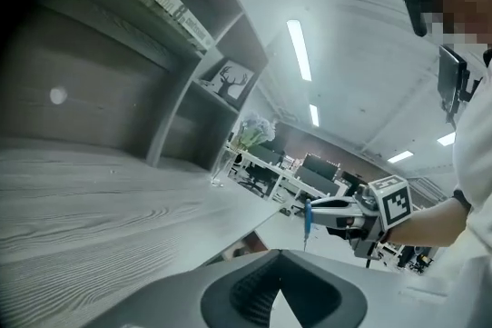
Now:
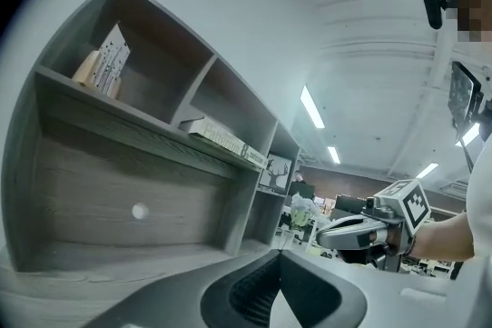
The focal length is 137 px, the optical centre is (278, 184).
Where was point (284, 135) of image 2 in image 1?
[251, 39]
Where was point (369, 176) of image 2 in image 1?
[343, 147]
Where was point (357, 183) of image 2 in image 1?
[330, 150]
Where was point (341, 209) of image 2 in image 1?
[308, 168]
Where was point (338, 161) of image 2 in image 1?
[316, 123]
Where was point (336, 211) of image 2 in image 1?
[303, 169]
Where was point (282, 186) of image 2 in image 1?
[235, 97]
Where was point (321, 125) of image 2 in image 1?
[308, 77]
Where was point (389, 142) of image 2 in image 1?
[373, 117]
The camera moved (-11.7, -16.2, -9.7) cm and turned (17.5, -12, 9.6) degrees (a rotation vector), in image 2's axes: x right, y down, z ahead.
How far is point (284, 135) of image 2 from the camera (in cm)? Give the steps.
In image 1: (251, 39)
Lens distortion: too large to triangulate
Estimated depth: about 60.8 cm
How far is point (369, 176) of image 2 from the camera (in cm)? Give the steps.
In image 1: (343, 147)
Lens distortion: too large to triangulate
Estimated depth: about 451.1 cm
